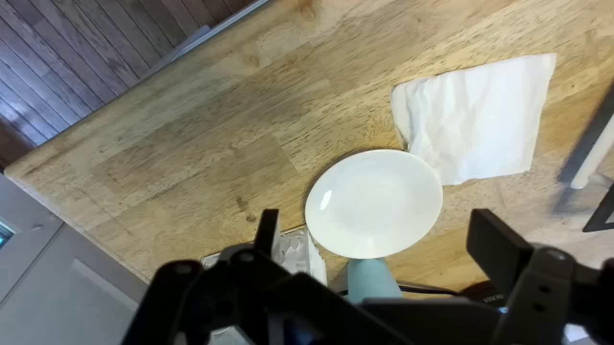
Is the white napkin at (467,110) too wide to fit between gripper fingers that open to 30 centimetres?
no

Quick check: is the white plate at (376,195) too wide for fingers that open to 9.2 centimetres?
yes

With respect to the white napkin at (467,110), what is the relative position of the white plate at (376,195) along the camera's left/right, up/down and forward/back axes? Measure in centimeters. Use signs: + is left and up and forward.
(+8.7, -9.5, +6.0)

